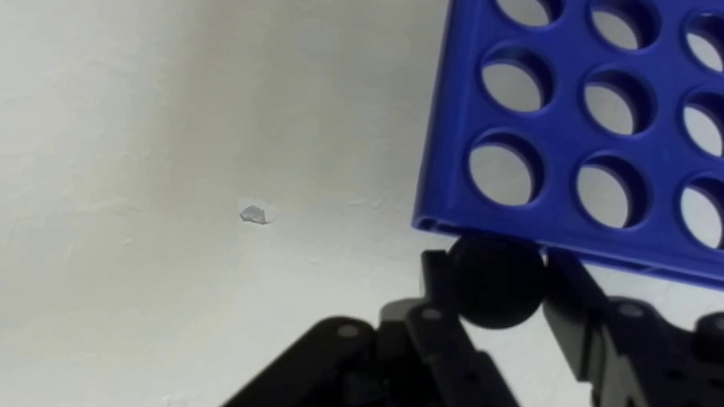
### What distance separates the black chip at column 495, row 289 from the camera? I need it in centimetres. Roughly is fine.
16 centimetres.

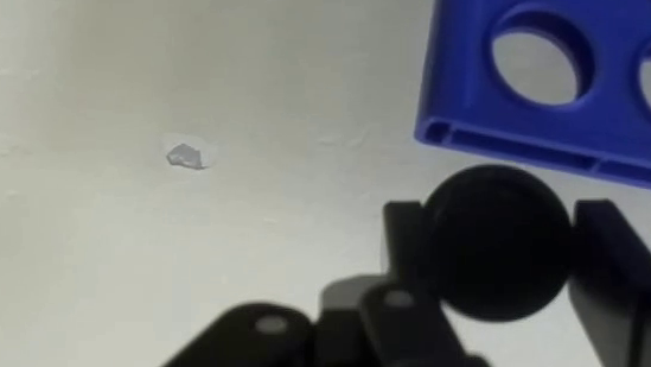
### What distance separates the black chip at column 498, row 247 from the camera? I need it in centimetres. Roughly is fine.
17 centimetres.

